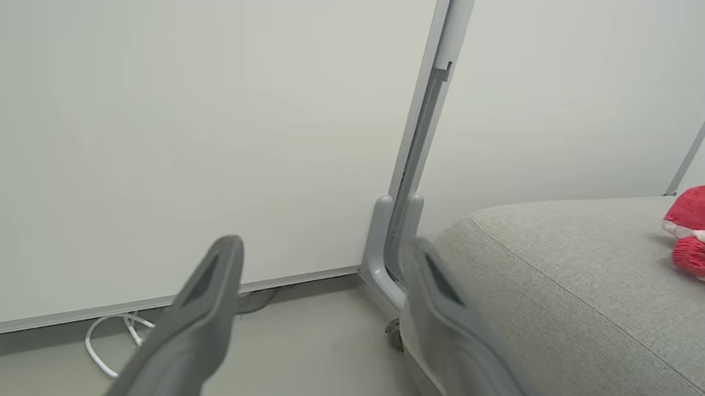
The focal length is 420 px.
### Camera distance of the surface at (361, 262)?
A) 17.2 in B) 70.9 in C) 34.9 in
C

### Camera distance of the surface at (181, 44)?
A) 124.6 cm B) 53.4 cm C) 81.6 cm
B

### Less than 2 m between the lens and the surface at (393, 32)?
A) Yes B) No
A

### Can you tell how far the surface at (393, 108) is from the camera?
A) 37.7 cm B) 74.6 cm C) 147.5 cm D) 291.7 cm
B

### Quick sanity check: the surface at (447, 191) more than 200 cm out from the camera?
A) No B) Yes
A

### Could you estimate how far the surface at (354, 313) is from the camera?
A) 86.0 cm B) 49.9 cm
A

